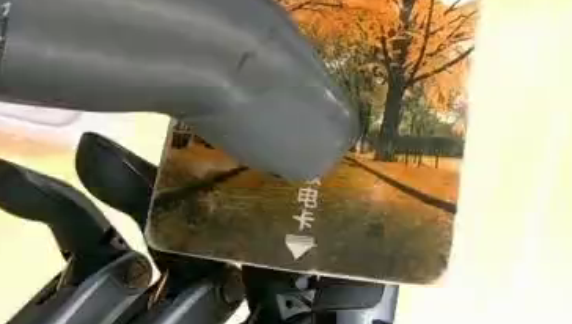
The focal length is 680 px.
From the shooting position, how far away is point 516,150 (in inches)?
16.60

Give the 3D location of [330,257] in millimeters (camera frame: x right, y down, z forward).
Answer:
(8, 17, 120)

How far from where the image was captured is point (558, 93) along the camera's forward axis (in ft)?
1.427

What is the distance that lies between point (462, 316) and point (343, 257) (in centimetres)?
32.9

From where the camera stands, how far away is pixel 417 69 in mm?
126

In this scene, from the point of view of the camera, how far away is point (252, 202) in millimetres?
124

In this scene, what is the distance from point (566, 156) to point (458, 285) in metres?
0.120

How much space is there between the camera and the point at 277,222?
123 millimetres

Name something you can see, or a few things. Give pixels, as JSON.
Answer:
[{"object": "card", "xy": [348, 49]}]

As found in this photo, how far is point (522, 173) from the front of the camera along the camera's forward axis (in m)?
0.428

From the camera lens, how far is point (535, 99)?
42.4cm

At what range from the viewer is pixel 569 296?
18.80 inches

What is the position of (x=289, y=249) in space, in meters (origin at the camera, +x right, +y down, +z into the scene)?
(0.001, 0.016, 0.121)

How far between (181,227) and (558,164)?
14.94 inches
